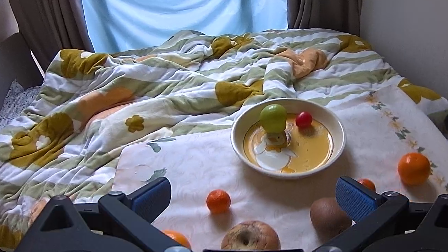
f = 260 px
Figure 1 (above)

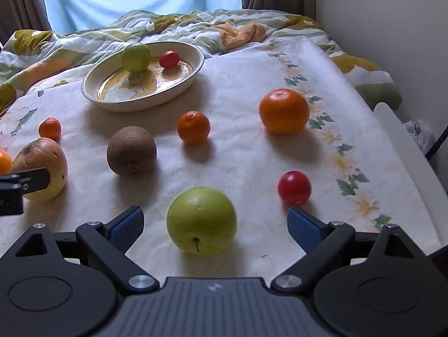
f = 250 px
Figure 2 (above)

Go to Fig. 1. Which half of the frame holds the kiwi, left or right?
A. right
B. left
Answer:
A.
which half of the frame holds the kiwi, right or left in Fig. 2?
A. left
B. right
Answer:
A.
